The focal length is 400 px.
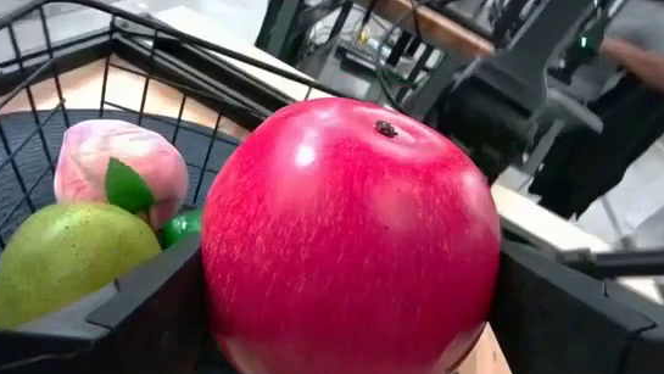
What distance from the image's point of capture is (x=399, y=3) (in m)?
1.262

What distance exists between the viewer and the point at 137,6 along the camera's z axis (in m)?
2.315

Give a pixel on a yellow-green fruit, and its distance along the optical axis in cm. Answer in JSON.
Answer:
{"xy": [72, 260], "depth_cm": 17.4}

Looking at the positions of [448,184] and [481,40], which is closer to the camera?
[448,184]

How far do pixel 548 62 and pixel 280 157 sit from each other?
0.338 metres

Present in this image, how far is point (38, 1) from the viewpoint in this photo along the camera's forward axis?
0.657ft

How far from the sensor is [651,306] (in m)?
0.069

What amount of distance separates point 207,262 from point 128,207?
14.9cm

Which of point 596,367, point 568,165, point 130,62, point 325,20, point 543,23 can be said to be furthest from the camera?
point 325,20

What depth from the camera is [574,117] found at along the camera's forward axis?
155.4 cm

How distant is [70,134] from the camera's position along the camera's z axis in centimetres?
22.5

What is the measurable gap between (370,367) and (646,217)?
12.372ft

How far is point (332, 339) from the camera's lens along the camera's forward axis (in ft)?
0.252

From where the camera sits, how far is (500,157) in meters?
0.345

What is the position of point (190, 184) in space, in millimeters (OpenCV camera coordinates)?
(-117, -2, 320)

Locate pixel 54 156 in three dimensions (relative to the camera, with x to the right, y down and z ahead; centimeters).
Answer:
(-20.9, -2.3, 28.6)

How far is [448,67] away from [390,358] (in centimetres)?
135.0

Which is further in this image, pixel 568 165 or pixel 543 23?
pixel 568 165
